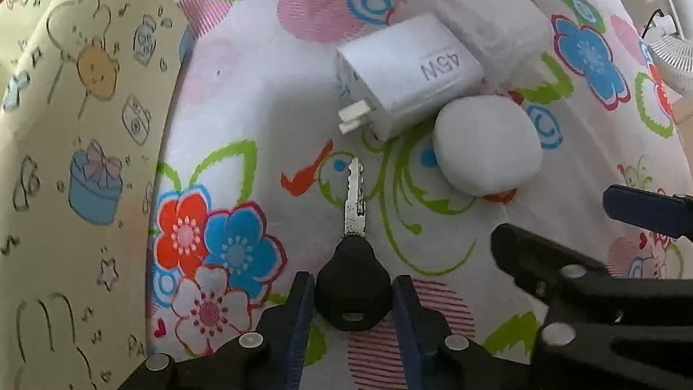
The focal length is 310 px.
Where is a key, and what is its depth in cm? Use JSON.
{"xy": [353, 287], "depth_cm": 12.1}
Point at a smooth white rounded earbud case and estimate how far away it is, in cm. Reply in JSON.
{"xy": [487, 143], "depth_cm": 12.6}
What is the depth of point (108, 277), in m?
0.092
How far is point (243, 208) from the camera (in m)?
0.135
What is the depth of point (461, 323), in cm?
12.5
